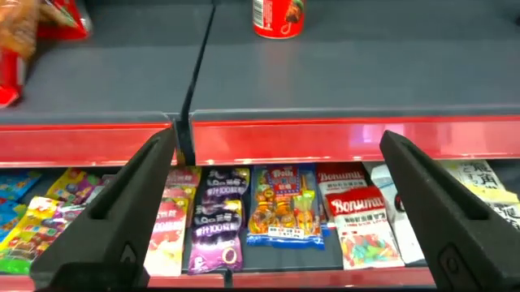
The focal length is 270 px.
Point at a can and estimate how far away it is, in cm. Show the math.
Position in the image: (279, 15)
Edge pixels: (253, 19), (303, 19)
Size in pixels = 303 − 253 = 50 px
Actual size ≈ 6.4 cm
Distance = focal length × actual size / size in pixels = 270 × 6.4 / 50 = 34.6 cm
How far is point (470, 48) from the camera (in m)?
0.314
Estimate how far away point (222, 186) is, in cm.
65.0
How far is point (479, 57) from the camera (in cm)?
29.6
